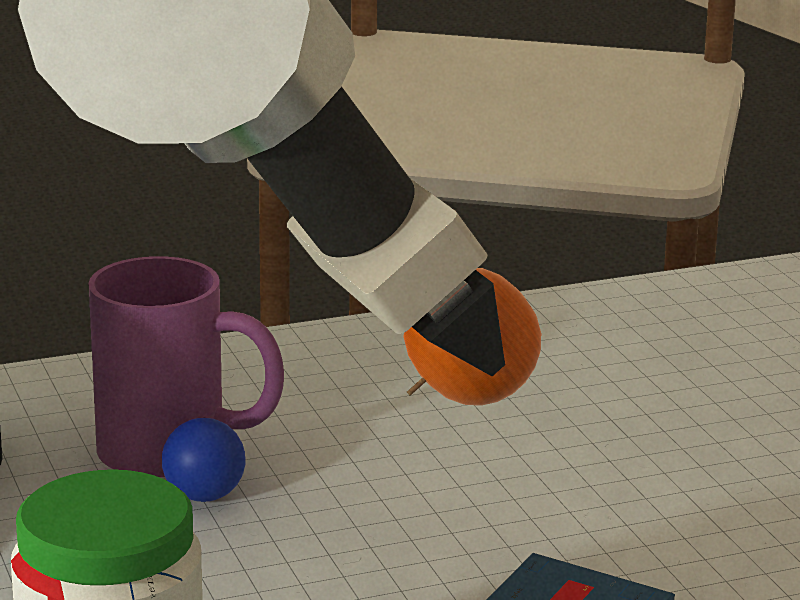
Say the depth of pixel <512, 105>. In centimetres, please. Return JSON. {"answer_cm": 215.4}
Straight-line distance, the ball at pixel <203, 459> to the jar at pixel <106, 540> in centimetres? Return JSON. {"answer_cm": 27.2}
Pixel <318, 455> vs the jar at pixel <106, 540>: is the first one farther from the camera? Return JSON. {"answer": true}
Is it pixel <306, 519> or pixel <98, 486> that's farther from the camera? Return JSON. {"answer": "pixel <306, 519>"}
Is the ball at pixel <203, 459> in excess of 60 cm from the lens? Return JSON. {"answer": true}
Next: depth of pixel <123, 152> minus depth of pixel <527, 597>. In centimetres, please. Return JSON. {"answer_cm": 235.2}
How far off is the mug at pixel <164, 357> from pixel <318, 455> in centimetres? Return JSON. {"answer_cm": 10.7}
